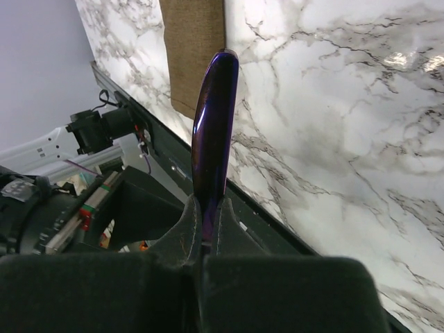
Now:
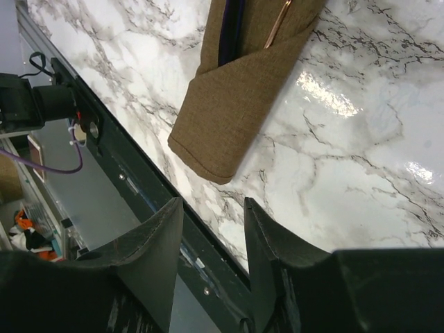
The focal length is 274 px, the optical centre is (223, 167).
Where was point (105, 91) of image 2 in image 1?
[144, 98]
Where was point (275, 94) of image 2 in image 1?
[216, 15]
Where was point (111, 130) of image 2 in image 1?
[157, 130]
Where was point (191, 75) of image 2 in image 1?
hidden
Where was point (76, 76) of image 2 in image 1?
[129, 98]
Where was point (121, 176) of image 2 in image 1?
[172, 168]
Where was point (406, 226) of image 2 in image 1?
[363, 81]
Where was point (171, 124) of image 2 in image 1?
hidden
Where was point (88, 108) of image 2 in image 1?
[139, 118]
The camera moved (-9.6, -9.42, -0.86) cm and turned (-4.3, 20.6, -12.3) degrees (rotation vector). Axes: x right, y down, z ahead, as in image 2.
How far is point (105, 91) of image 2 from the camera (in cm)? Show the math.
Match in image 1: (144, 98)
Lens distortion: small
With the camera's turn undone = (144, 98) rotated by (4.3, -20.6, 12.3) degrees = (40, 30)
Disparity in x = 40 - 105 = -65 px
Pixels from centre = 40 - 223 = -183 px
Depth = (focal length · move right - pixels from centre · move ahead) / disparity = (274 · (-9.6) - (-183) · (-0.86)) / (-65) = (-2630.4 - 157.38) / (-65) = -2787.78 / (-65) = 42.9 cm
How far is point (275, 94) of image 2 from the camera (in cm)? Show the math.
Match in image 1: (216, 15)
Lens distortion: small
With the camera's turn undone = (216, 15) rotated by (4.3, -20.6, 12.3) degrees = (150, -32)
Disparity in y = -32 - 94 = -126 px
Pixels from centre = -32 - 167 = -199 px
Depth = (focal length · move down - pixels from centre · move ahead) / disparity = (274 · (-9.42) - (-199) · (-0.86)) / (-126) = (-2581.08 - 171.14) / (-126) = -2752.22 / (-126) = 21.8 cm
